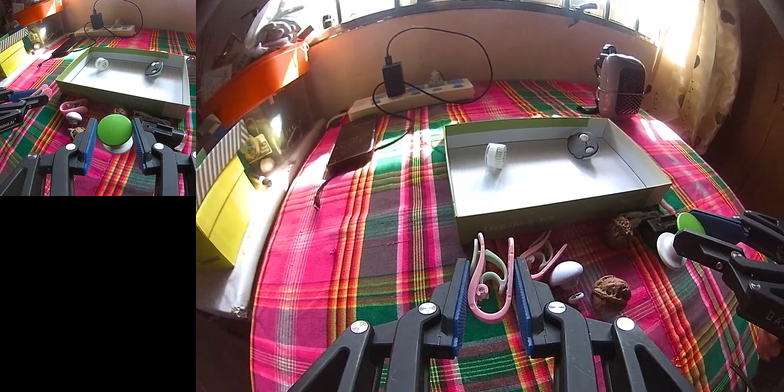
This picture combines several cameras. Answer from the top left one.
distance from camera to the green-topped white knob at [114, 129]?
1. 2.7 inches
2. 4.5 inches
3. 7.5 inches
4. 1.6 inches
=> 2
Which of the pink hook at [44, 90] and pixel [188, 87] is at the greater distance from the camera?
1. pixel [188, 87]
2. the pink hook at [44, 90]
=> 2
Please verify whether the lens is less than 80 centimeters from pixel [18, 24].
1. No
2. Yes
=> 2
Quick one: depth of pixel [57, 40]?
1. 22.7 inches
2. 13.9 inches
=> 1
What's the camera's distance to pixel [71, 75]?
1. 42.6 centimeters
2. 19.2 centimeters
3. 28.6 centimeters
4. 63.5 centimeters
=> 3
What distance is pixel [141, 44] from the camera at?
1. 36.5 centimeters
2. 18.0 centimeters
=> 1
